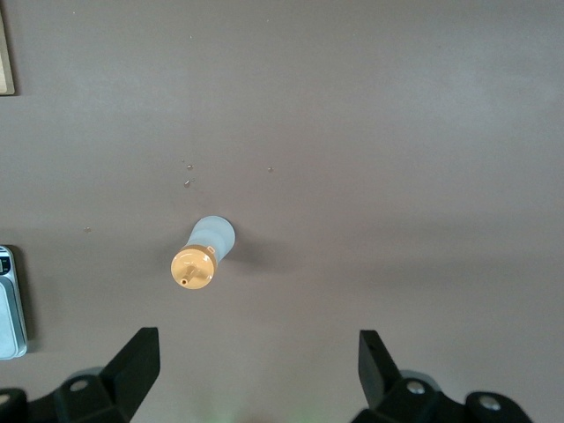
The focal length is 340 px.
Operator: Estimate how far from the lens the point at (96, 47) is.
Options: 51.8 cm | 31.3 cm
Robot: 51.8 cm
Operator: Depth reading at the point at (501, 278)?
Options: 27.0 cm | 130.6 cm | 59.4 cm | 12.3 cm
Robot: 59.4 cm
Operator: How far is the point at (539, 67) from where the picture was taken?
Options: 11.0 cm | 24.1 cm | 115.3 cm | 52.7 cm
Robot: 52.7 cm
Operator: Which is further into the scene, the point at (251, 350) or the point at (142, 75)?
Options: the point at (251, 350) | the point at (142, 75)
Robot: the point at (251, 350)
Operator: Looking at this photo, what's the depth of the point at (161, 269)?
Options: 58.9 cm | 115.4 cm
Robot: 58.9 cm
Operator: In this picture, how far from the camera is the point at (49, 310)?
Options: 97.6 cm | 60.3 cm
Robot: 60.3 cm
